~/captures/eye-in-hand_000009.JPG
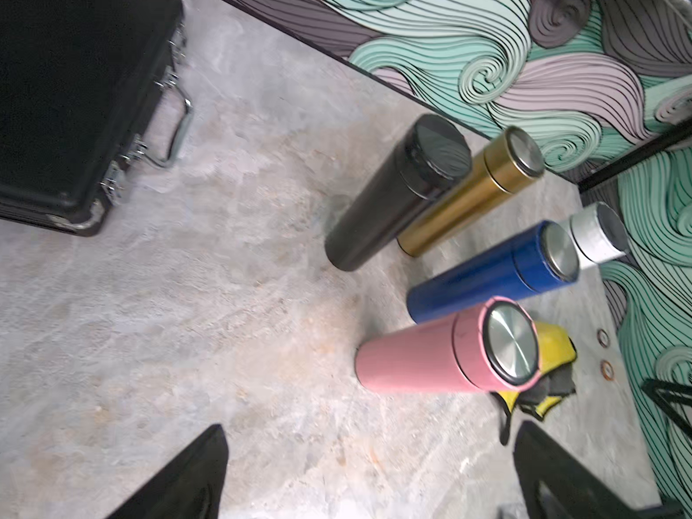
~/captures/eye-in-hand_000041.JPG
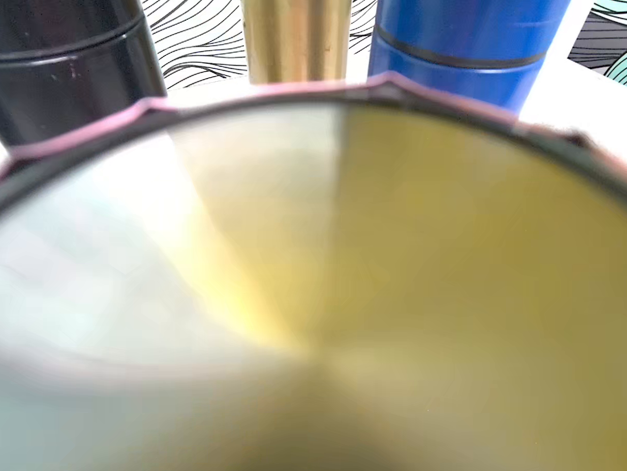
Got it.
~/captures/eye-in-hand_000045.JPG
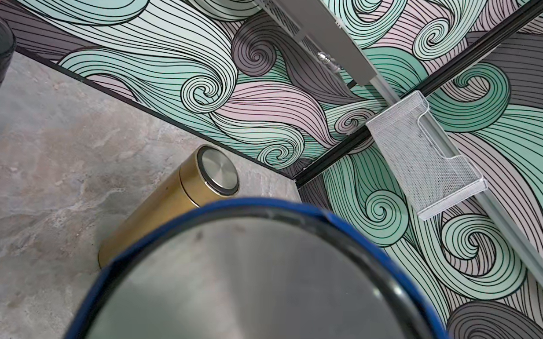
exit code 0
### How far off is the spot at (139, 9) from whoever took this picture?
505mm

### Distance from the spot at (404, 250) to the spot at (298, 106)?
443mm

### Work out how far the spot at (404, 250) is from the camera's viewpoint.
801mm

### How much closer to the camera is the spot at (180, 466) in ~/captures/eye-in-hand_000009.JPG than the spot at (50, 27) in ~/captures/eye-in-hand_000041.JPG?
29mm

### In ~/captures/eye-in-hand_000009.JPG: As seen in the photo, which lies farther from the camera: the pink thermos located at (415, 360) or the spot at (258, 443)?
the spot at (258, 443)

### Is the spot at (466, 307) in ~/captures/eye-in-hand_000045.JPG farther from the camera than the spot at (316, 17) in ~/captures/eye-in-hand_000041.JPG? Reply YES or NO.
YES

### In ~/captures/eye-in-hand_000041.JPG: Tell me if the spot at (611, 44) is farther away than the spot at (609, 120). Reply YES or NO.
YES

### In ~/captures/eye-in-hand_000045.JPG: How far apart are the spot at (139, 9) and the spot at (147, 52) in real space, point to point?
83mm

